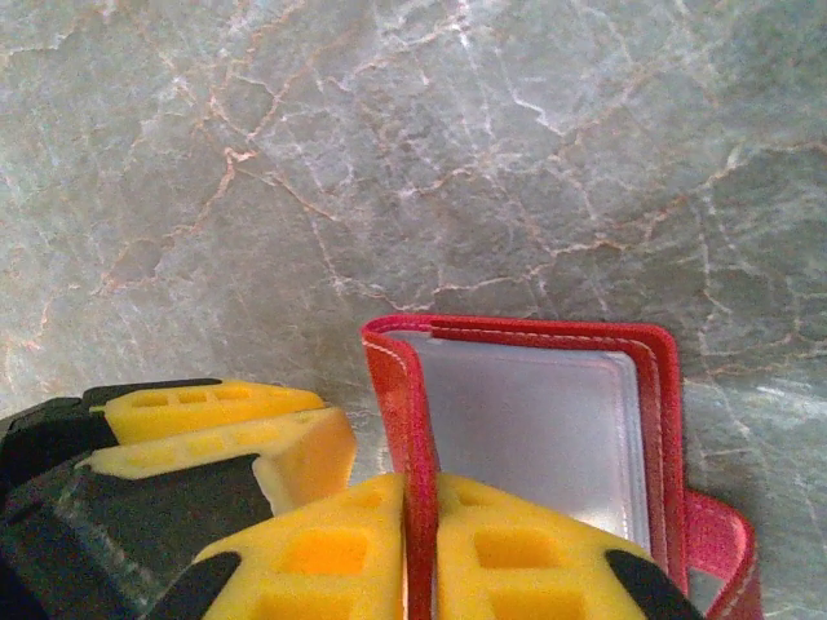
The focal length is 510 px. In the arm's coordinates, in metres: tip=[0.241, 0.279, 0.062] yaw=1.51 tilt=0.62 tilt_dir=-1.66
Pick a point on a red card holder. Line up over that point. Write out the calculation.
Red card holder: at (467, 364)
Going straight down, the gripper lands at: (509, 400)
Error right in the image ≈ -0.012 m
Error up in the image ≈ 0.006 m
Image right, in the arm's axes = (cos(yaw), sin(yaw)) = (cos(1.51), sin(1.51)) = (0.061, 0.998)
Image up, in the arm's axes = (-sin(yaw), cos(yaw)) = (-0.998, 0.061)
Move = error right × image right + error up × image up = -0.012 × (0.061, 0.998) + 0.006 × (-0.998, 0.061) = (-0.007, -0.012) m
Target = tip + move = (0.241, 0.279) + (-0.007, -0.012) = (0.234, 0.267) m
Length of the move = √((-0.007)² + (-0.012)²) = 0.014 m
Lined up already (within 0.02 m)? 0.014 < 0.02, so yes
